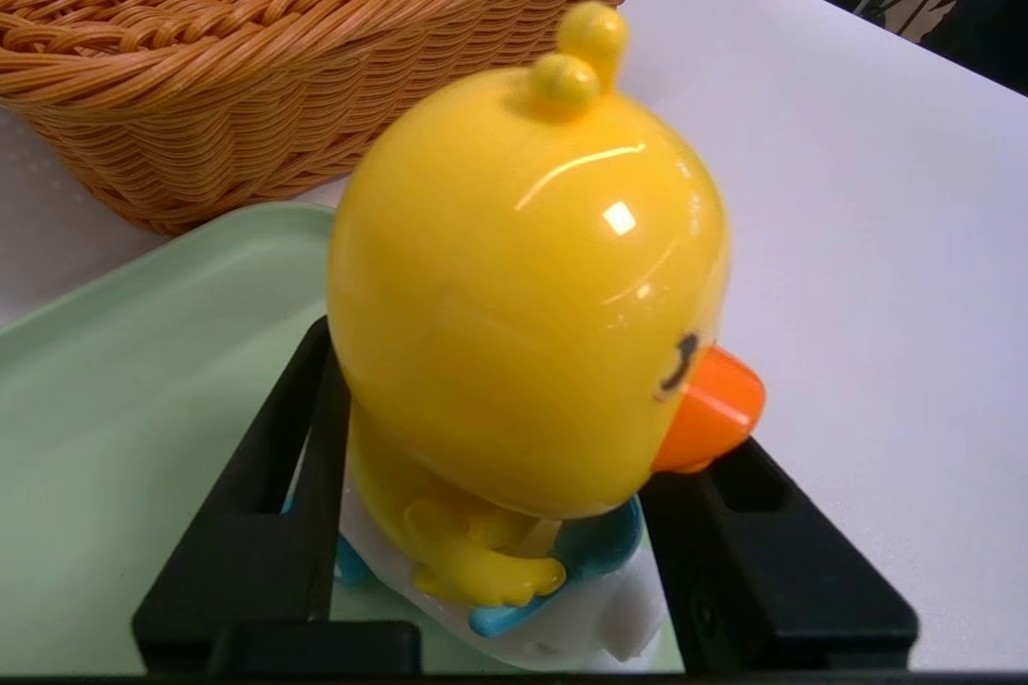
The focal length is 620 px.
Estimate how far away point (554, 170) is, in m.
0.07
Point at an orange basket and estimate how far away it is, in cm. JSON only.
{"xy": [207, 103], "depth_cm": 13.9}
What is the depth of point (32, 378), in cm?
16.9
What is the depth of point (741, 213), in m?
0.26
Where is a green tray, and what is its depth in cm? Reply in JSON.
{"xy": [21, 464], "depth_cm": 15.5}
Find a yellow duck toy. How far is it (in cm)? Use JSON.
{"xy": [528, 263], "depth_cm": 7.1}
